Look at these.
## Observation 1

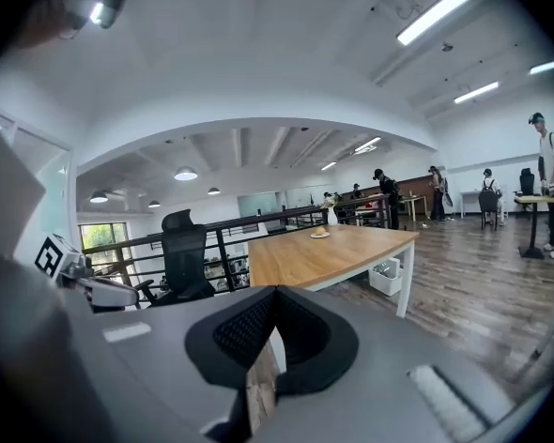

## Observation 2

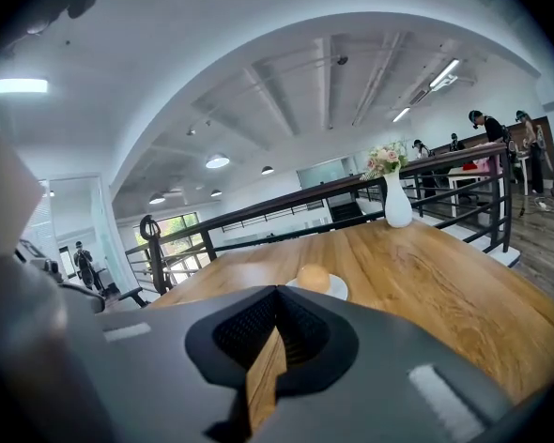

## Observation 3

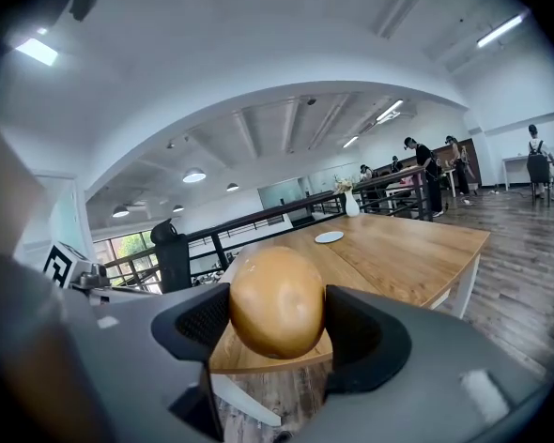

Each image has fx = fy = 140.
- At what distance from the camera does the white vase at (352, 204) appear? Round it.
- 3 feet.
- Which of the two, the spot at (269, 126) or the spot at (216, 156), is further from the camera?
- The spot at (216, 156).
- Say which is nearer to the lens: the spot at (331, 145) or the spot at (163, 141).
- The spot at (163, 141).
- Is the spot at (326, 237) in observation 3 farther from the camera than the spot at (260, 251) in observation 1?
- No.
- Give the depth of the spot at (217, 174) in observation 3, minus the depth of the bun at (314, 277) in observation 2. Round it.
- 20 feet.
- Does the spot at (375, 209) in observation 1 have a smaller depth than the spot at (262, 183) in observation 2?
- Yes.
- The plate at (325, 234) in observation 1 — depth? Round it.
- 4 feet.
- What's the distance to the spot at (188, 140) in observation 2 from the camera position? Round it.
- 11 feet.
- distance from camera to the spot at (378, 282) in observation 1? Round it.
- 4 feet.
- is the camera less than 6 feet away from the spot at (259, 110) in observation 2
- No.
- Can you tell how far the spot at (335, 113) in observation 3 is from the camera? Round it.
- 12 feet.
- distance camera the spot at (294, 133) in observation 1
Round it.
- 14 feet.
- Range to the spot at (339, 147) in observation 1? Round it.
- 18 feet.
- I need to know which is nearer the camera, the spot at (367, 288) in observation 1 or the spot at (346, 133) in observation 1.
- The spot at (367, 288) in observation 1.
